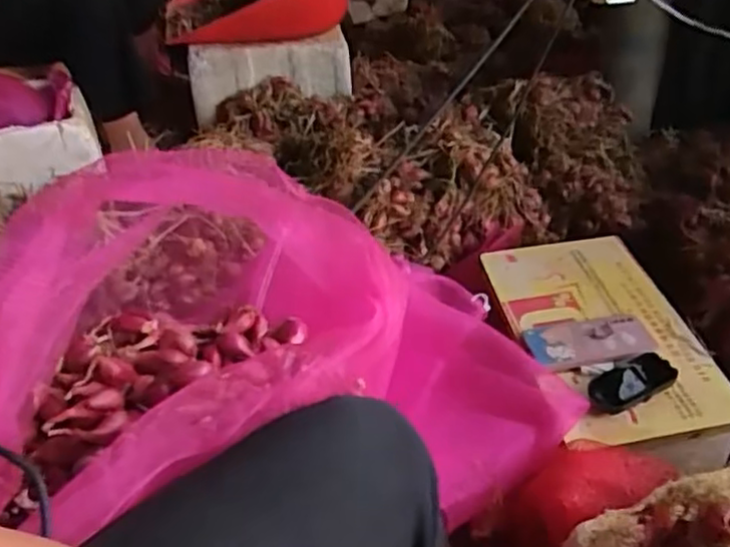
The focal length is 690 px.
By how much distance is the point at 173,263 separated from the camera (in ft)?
3.505

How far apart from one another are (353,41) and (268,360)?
183.3 cm

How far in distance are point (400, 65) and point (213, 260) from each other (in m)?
1.058

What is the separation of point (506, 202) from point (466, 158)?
126 millimetres

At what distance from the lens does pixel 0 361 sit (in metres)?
0.475

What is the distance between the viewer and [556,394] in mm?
830

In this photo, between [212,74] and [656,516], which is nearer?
[656,516]

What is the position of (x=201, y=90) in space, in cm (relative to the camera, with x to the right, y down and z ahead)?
(-40.7, -45.7, 174.2)

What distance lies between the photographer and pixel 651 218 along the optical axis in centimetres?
132.7

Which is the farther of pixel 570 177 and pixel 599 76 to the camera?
pixel 599 76

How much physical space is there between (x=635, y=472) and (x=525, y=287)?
38.0 cm

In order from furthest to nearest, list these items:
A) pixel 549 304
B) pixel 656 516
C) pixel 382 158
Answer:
1. pixel 382 158
2. pixel 549 304
3. pixel 656 516

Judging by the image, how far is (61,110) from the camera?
1.460 metres

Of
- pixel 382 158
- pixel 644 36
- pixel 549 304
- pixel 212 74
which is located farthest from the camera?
pixel 212 74

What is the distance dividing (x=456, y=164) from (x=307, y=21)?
69.7 cm

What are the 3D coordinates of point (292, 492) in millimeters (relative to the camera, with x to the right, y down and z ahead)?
(-41, 124, 394)

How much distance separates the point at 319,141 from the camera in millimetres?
1270

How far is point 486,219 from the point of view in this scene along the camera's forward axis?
3.940ft

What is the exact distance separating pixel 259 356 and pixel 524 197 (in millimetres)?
758

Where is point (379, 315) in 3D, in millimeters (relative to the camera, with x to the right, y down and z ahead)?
(10, 27, 441)

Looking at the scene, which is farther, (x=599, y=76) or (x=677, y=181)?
(x=599, y=76)

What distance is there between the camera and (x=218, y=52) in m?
1.676

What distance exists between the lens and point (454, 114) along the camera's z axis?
4.773 ft
